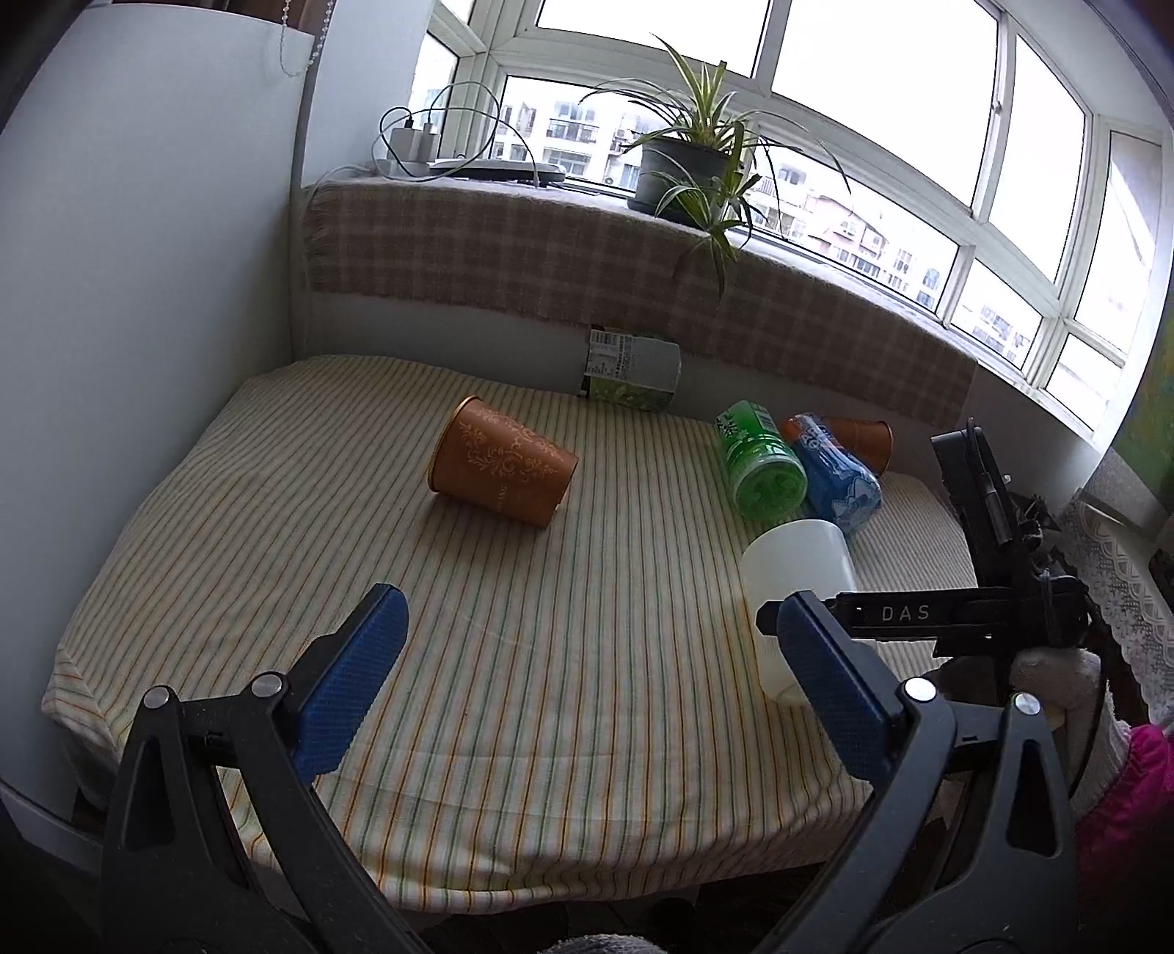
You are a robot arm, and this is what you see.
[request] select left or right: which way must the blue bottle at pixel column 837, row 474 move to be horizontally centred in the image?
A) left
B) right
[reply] A) left
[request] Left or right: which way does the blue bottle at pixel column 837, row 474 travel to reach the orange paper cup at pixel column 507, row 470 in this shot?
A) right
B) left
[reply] B) left
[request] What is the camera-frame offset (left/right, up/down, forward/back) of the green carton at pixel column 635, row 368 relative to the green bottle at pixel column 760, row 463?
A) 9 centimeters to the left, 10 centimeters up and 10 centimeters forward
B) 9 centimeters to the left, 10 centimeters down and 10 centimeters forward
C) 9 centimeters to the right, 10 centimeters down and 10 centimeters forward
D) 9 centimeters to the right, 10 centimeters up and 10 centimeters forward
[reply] A) 9 centimeters to the left, 10 centimeters up and 10 centimeters forward
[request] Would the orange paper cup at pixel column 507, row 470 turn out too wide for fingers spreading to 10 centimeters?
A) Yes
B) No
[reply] B) No
